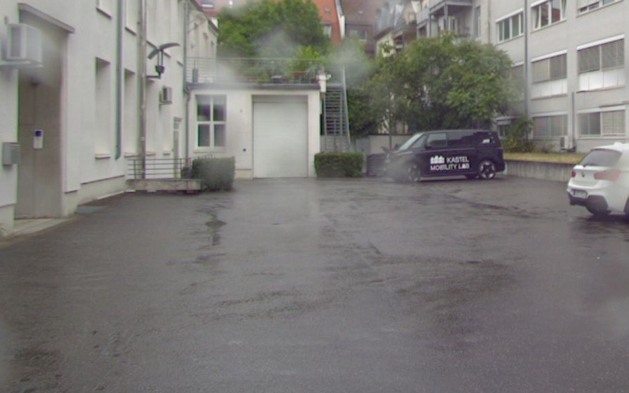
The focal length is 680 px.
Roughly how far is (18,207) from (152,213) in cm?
250

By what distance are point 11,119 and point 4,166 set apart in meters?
0.71

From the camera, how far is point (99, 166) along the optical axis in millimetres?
18588

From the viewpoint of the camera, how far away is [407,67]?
120ft

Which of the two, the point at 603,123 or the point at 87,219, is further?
the point at 603,123

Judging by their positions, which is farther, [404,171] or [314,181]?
[314,181]

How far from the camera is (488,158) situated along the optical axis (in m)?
25.3

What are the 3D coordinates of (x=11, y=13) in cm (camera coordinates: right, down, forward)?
(-458, -278, 1133)

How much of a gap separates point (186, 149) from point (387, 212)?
1755 cm

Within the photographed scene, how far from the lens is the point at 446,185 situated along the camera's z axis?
2409 cm

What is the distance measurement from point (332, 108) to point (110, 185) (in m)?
23.8

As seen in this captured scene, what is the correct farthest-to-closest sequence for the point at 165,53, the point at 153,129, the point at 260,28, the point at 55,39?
the point at 260,28 > the point at 165,53 > the point at 153,129 > the point at 55,39

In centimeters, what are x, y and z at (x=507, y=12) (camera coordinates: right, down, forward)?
(1165, -1081, 3948)

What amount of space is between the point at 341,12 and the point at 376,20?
399cm

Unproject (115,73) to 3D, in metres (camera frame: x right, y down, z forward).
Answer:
(-5.31, -3.32, 19.72)

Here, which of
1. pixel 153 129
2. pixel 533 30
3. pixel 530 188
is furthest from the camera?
pixel 533 30

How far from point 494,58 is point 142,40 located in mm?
21020

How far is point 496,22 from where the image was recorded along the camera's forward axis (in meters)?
41.5

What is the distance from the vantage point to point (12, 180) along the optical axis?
11.6 m

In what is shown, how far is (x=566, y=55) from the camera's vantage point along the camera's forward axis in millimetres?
32561

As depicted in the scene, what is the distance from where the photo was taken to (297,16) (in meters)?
62.2

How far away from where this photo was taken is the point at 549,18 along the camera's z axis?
34503mm

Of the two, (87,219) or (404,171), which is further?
(404,171)
